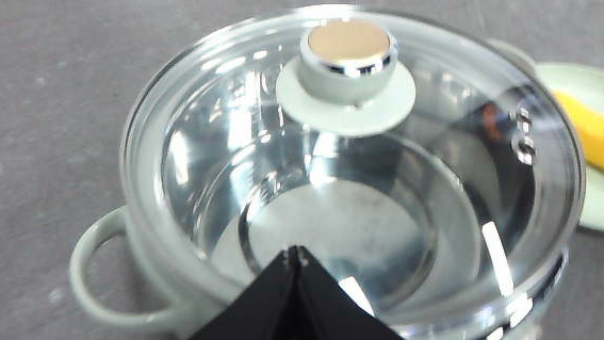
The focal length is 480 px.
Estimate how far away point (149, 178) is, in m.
0.255
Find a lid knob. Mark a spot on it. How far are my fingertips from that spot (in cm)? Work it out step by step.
Where the fingertips would meet: at (294, 262), depth ≈ 13.3 cm
Lid knob: at (348, 57), depth ≈ 21.9 cm
Ahead = object depth - fingertip depth = 21.9 - 13.3 = 8.6 cm
Right of the fingertips ≈ 2.5 cm
Down from the fingertips ≈ -7.6 cm
Total distance = √(ahead² + right² + down²) = √(8.6² + 2.5² + (-7.6)²) = 11.7 cm
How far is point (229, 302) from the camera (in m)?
0.197
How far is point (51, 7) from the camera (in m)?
0.618
